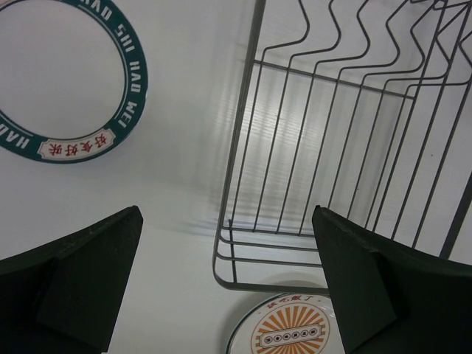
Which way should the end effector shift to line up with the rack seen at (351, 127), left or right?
right
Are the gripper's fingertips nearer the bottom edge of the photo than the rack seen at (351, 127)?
yes
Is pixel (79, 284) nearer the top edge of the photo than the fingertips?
no
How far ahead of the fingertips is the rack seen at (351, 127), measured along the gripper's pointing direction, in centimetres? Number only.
19.8
